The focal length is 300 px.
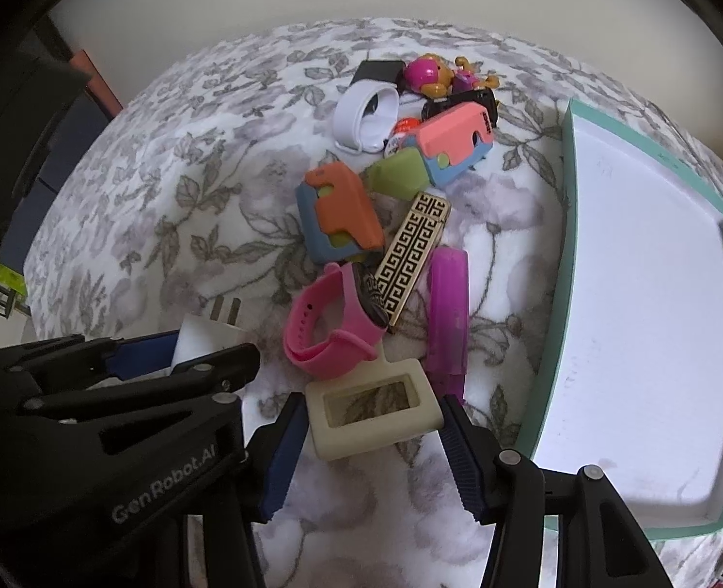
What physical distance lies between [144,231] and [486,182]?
294mm

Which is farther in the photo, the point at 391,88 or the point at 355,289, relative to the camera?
the point at 391,88

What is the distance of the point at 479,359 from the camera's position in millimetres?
140

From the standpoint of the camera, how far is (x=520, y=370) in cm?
13.4

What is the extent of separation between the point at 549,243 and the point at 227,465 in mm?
192

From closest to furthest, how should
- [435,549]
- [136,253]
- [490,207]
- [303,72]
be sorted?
[435,549]
[490,207]
[136,253]
[303,72]

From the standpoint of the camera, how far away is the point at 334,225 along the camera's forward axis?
0.522 ft

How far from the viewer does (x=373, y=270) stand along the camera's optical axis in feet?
0.525

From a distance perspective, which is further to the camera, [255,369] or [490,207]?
[490,207]

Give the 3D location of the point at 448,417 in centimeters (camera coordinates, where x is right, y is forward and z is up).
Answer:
(3.1, 9.7, -4.4)

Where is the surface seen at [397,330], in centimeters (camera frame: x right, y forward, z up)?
(1.8, 15.3, -1.9)

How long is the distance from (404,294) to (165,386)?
11.1cm

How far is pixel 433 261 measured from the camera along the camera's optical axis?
0.153 m

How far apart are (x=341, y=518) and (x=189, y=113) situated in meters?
0.469

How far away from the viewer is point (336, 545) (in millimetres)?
115

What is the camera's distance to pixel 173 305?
0.612 ft

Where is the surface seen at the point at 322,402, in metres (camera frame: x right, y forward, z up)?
(-0.015, 0.110, -0.042)

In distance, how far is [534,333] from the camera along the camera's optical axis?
139 millimetres

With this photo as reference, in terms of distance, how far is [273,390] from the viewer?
153mm

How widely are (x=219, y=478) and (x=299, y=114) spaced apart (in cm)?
28.4

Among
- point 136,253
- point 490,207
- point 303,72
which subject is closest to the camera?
point 490,207

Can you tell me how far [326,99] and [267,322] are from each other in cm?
22.1

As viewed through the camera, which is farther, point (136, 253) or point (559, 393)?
point (136, 253)
